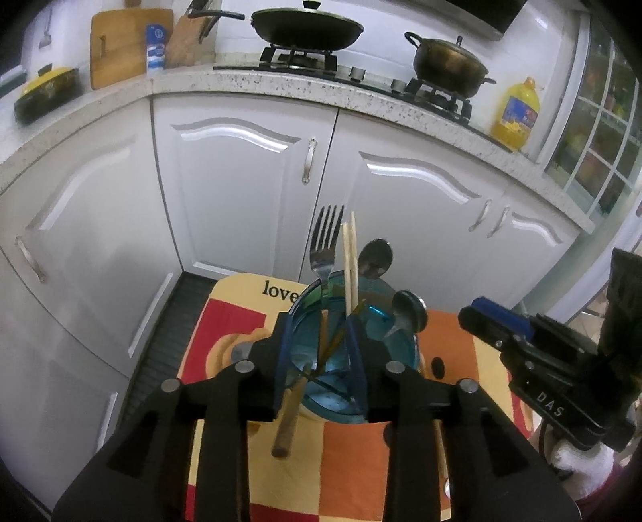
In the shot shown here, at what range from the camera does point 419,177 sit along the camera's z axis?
19.58 inches

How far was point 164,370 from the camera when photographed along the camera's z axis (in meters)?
0.646

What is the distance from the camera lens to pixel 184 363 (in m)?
0.259

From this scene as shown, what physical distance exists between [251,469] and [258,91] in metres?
0.585

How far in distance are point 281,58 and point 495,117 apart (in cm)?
90.0

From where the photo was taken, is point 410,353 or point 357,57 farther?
point 357,57

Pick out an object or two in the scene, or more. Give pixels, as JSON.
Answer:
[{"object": "fork", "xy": [326, 240]}, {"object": "chopstick", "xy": [287, 421]}]

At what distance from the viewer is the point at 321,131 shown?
0.455 meters

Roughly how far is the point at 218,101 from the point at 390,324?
0.526 meters

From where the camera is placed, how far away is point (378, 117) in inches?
16.34

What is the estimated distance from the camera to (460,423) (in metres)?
0.053

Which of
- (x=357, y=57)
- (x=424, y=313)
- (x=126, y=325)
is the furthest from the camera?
(x=357, y=57)

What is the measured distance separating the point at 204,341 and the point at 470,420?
12.06 inches

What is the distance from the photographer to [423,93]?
1.918 ft

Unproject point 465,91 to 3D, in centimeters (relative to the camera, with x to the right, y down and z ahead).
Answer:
(43.6, -50.4, 49.6)

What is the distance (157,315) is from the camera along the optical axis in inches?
27.79

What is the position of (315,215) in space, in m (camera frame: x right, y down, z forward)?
(-0.005, -0.120, 0.620)

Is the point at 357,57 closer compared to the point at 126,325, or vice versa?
the point at 126,325
